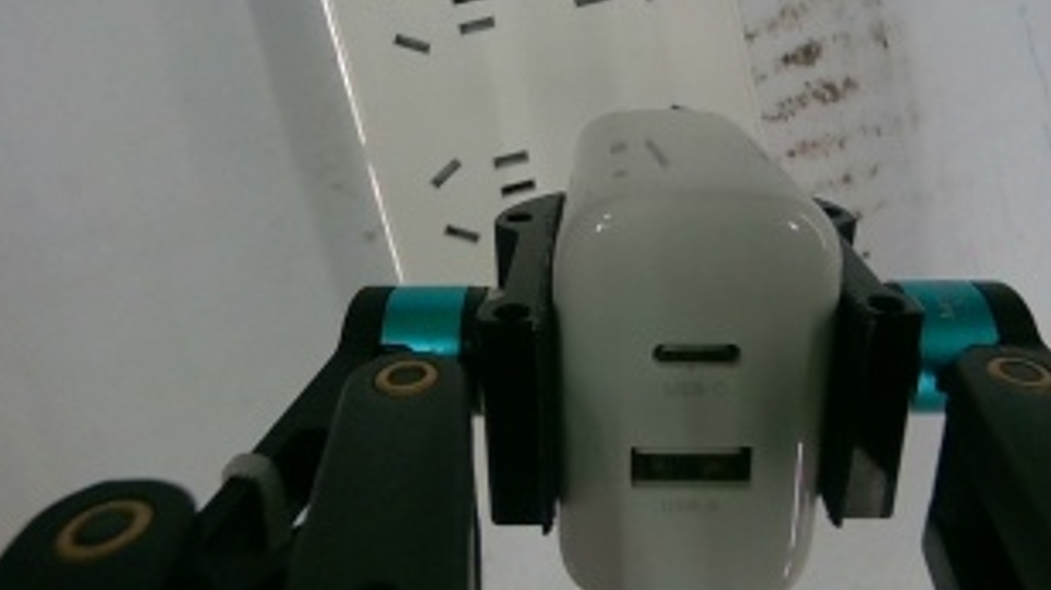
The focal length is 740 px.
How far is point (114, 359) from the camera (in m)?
0.19
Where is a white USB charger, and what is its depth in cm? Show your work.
Pixel: (694, 380)
Edge pixels: (561, 358), (827, 358)
Size in the image = 827 - 561 = 266 px
Actual size ≈ 2.9 cm
Distance = focal length * actual size / size in the image = 740 * 2.9 / 266 = 8.1 cm
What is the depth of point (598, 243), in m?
0.07
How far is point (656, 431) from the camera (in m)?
0.08
